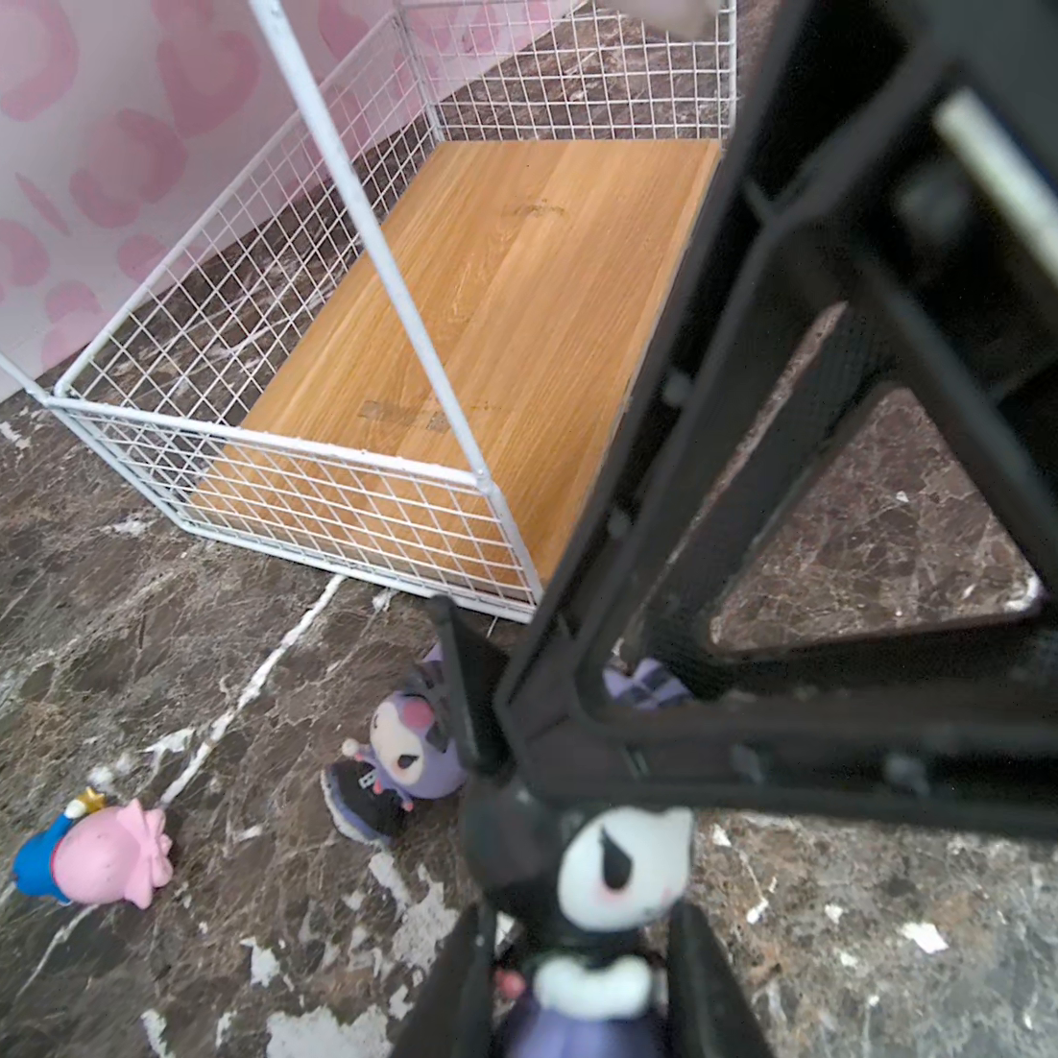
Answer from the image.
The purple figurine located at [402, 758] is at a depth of 20.3 centimetres.
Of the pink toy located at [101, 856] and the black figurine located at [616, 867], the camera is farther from the pink toy.
